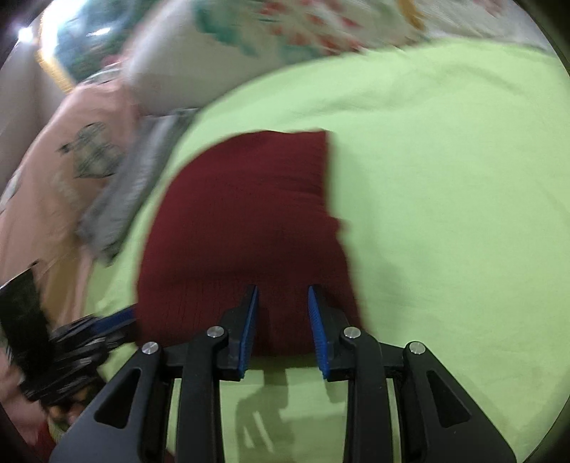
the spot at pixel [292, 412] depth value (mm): 119
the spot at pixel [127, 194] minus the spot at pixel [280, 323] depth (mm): 333
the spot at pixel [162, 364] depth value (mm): 60
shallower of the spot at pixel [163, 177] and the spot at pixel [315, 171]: spot at pixel [315, 171]
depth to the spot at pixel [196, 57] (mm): 395
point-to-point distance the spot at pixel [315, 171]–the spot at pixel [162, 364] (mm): 173
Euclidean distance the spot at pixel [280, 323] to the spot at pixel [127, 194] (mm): 547
